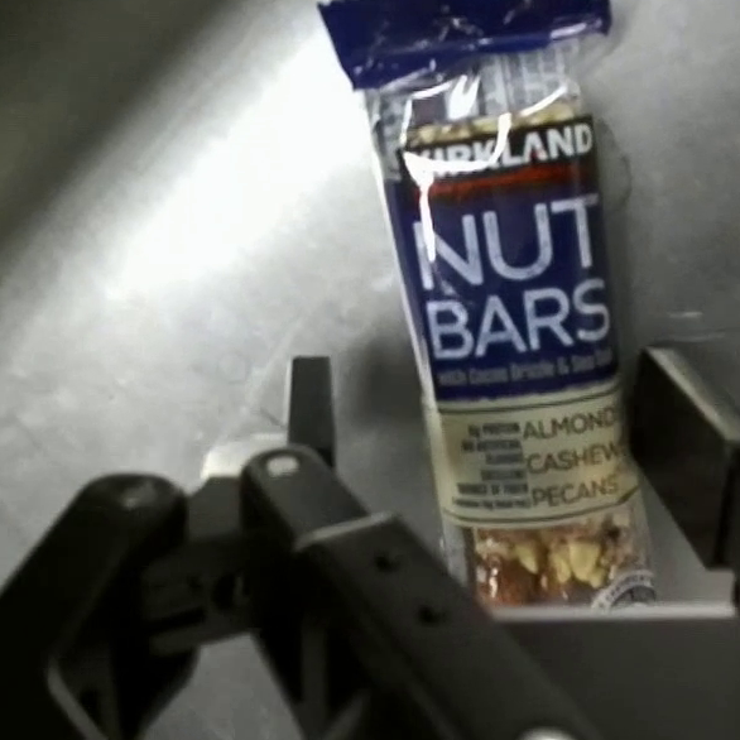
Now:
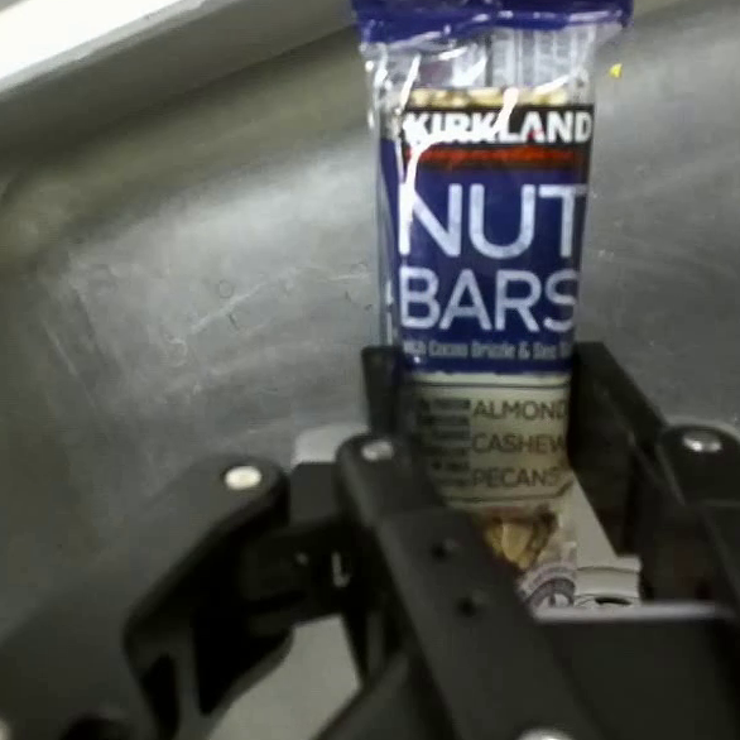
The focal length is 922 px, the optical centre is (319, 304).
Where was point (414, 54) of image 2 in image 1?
moved
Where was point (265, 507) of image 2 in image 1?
on the gripper
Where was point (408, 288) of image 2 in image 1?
moved
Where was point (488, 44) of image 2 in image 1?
moved
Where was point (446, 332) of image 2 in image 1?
moved
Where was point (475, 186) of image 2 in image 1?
moved
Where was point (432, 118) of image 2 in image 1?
moved
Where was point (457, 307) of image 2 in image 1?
moved
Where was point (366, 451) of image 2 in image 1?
on the gripper
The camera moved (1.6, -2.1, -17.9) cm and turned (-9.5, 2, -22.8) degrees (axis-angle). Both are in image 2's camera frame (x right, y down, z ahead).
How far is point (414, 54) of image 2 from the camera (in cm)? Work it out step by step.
In image 1: it moved, so can't triangulate
Depth ~ 14.6 cm
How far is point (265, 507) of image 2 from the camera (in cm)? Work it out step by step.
In image 1: it moves with the camera, so can't triangulate
Depth ~ 11.7 cm
